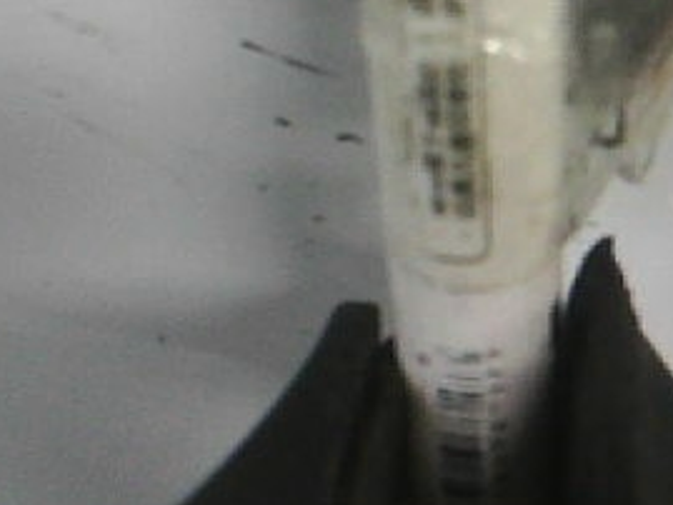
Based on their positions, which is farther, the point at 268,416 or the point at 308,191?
the point at 308,191

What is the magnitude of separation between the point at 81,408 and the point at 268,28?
0.062 metres

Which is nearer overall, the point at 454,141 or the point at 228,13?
the point at 454,141

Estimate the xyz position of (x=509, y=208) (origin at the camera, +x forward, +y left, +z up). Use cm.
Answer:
(9.0, -1.3, 0.3)

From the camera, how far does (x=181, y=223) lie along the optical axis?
0.458 feet

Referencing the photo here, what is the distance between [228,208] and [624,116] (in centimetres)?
5.2

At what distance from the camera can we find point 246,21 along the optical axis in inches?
4.81

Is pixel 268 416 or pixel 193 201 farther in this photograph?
pixel 193 201

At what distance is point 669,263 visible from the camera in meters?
0.129

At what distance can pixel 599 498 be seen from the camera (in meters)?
0.089

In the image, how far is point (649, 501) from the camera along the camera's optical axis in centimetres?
7.6

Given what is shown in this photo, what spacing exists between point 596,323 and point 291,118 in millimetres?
42

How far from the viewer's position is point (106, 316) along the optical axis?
0.151 metres

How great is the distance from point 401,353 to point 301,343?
45 millimetres

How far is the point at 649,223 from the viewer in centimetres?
12.6

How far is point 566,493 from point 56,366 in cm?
7.6

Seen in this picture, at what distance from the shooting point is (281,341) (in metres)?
0.147

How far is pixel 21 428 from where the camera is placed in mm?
166

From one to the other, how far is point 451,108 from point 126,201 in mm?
63

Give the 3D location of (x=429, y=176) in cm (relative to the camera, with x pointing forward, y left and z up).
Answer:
(8.9, -0.7, 0.5)

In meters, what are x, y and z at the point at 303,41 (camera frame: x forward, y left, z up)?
(0.122, 0.003, 0.021)
